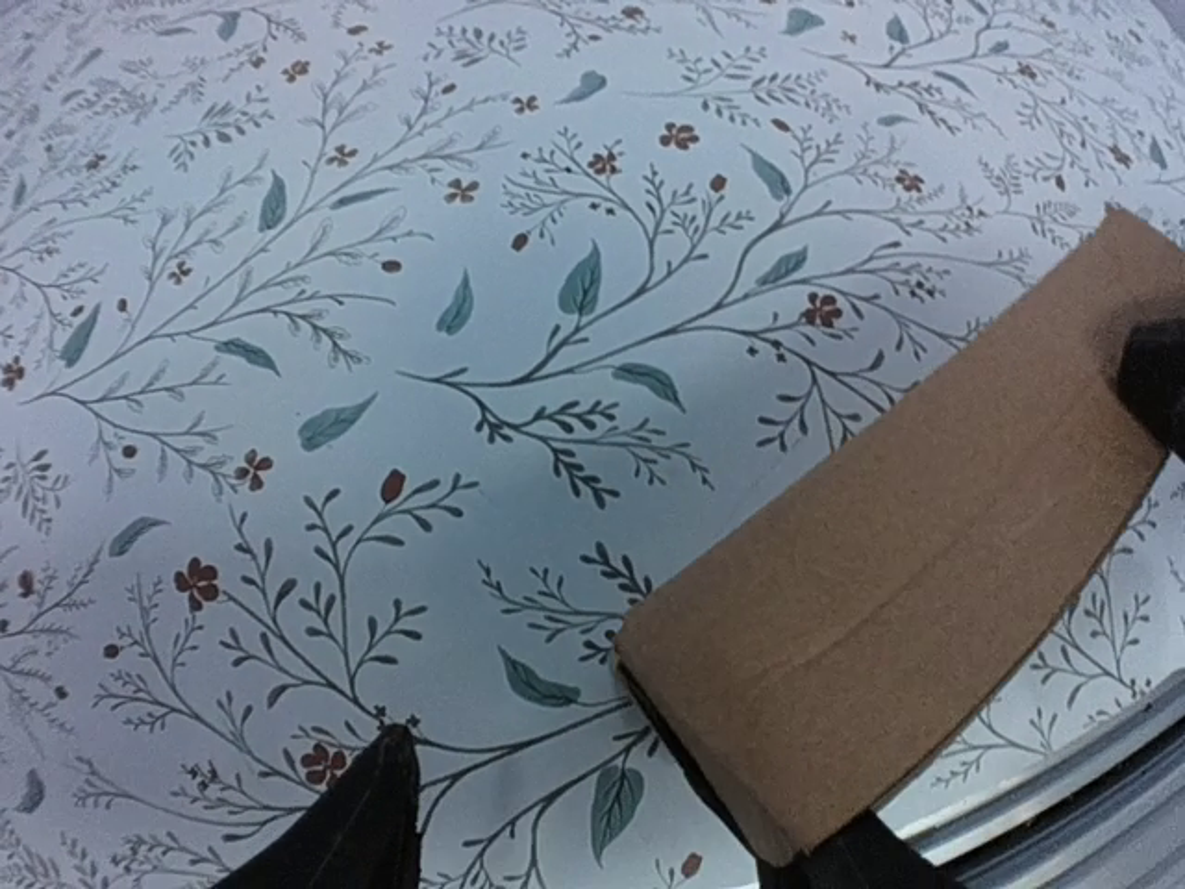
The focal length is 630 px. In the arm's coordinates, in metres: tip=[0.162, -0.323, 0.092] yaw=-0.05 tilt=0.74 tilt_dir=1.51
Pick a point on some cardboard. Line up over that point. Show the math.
Cardboard: pixel (828, 647)
Spot straight below the gripper: (583, 701)
Offset right in the image: about 0.037 m
Offset up in the image: about 0.019 m
Image right, in the arm's axes = (cos(yaw), sin(yaw)) = (cos(-0.05), sin(-0.05)) = (0.999, -0.050)
Image up, in the arm's axes = (-sin(yaw), cos(yaw)) = (0.050, 0.999)
Move = offset right * image right + offset up * image up = 0.037 * (0.999, -0.050) + 0.019 * (0.050, 0.999) = (0.038, 0.017) m
New position = tip + move = (0.162, -0.323) + (0.038, 0.017) = (0.200, -0.306) m
Distance to move = sqrt(0.038^2 + 0.017^2) = 0.042 m
Lined up to begin with (within 0.02 m)? 0.042 >= 0.02, so no
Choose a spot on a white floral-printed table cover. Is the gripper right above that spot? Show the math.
White floral-printed table cover: pixel (421, 319)
Spot straight below the gripper: (583, 701)
Offset right in the image: about -0.058 m
Offset up in the image: about 0.128 m
Image right, in the arm's axes = (cos(yaw), sin(yaw)) = (cos(-0.05), sin(-0.05)) = (0.999, -0.050)
Image up, in the arm's axes = (-sin(yaw), cos(yaw)) = (0.050, 0.999)
Move = offset right * image right + offset up * image up = -0.058 * (0.999, -0.050) + 0.128 * (0.050, 0.999) = (-0.052, 0.131) m
New position = tip + move = (0.162, -0.323) + (-0.052, 0.131) = (0.110, -0.192) m
Distance to move = sqrt((-0.052)^2 + 0.131^2) = 0.141 m
Lined up (within 0.02 m)? 0.141 >= 0.02, so no
